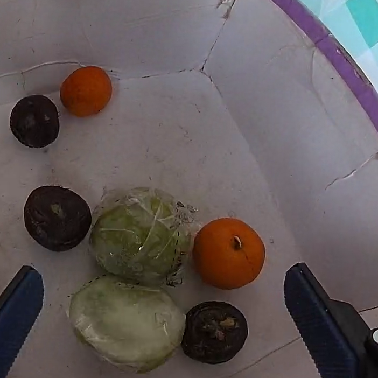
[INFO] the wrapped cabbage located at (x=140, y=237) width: 0.057 metres
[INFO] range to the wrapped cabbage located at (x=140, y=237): 0.177 metres
